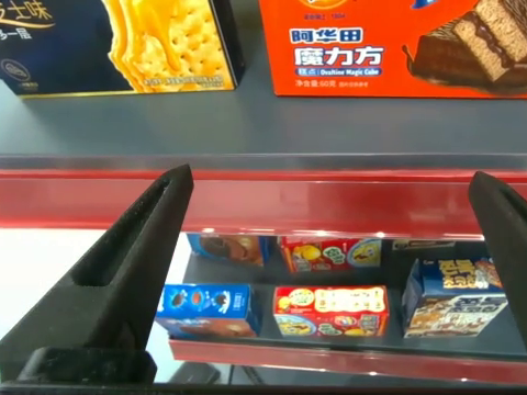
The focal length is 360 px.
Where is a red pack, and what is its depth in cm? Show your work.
Location: (315, 254)
Endpoints: (283, 254), (380, 254)
Size in pixels = 380 - 283 = 97 px
Physical size ≈ 14.7 cm
Depth = focal length × physical size / size in pixels = 360 × 14.7 / 97 = 54.6 cm
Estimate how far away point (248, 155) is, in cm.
20.3
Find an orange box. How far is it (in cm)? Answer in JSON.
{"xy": [407, 48], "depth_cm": 20.1}
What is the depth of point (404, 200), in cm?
19.7
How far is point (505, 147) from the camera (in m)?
0.196
